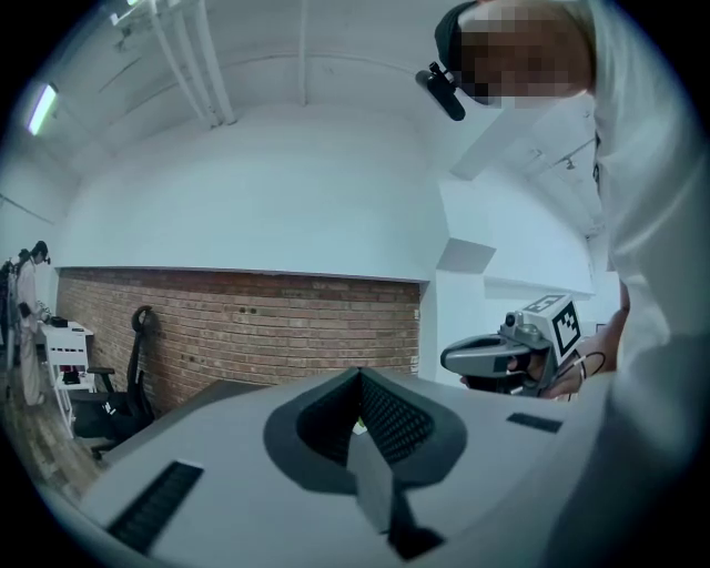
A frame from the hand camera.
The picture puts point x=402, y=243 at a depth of 39.0 inches.
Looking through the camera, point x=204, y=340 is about 32.3 inches away.
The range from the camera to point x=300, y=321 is 37.4 inches.
